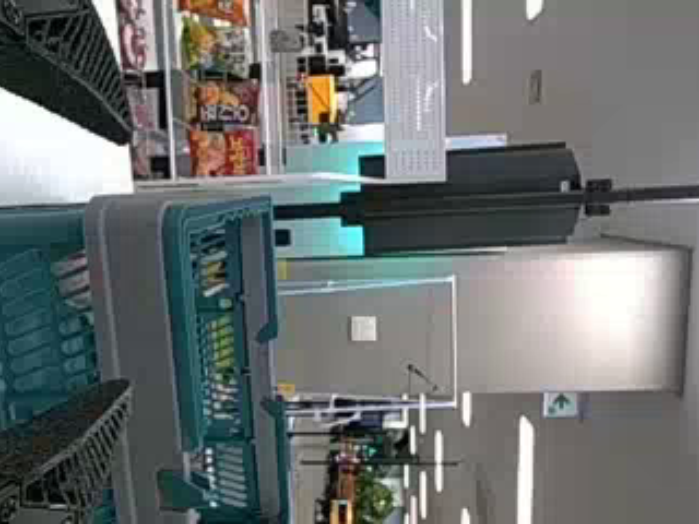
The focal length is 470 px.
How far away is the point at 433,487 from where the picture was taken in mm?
7136

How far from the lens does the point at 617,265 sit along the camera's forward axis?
7.615 feet

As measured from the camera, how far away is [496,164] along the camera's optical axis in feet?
5.284

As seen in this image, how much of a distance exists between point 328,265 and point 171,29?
1287 mm

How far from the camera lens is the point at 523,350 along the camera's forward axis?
7.813 feet

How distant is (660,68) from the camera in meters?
2.594

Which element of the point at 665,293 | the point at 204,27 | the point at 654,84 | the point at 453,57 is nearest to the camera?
the point at 204,27

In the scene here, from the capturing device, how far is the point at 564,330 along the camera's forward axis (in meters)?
2.363

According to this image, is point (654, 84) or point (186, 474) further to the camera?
point (654, 84)

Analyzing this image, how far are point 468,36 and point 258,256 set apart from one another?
6.300m

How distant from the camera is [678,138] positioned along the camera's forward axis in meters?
2.447

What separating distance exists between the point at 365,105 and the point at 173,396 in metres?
8.116

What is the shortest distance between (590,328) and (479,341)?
1.751 feet

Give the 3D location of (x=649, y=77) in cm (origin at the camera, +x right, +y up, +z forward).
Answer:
(164.9, 101.9, 268.2)

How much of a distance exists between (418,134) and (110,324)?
1395 mm

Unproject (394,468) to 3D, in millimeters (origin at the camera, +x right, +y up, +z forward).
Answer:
(663, -3116, 7179)

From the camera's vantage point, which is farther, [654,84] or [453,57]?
[453,57]

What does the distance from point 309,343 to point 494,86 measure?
13.307ft

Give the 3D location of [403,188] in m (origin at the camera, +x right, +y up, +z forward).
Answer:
(0.172, 0.239, 1.561)

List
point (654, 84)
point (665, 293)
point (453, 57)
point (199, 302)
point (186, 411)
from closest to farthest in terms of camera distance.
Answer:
point (186, 411) → point (199, 302) → point (665, 293) → point (654, 84) → point (453, 57)

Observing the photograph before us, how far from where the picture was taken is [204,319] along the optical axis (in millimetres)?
574

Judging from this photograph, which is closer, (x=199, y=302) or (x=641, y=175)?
(x=199, y=302)

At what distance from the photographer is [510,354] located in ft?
7.832
